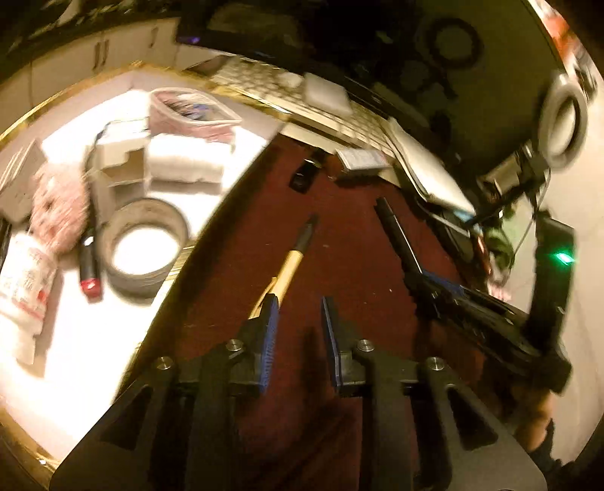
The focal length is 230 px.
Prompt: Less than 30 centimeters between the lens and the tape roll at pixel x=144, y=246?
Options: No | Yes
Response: Yes

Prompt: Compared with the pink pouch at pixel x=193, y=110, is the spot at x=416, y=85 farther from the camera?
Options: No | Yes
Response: Yes

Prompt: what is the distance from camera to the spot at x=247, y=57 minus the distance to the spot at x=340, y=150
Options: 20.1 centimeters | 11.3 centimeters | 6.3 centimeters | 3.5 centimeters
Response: 3.5 centimeters

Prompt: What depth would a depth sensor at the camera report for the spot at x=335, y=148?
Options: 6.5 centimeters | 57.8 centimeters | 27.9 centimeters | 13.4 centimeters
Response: 27.9 centimeters

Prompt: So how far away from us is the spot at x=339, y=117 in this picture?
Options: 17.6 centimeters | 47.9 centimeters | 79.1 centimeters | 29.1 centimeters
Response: 29.1 centimeters

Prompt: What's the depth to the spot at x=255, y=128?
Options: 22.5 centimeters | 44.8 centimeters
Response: 22.5 centimeters

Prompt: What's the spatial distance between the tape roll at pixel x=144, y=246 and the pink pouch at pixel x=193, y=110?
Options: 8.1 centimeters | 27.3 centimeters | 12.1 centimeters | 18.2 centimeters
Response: 12.1 centimeters

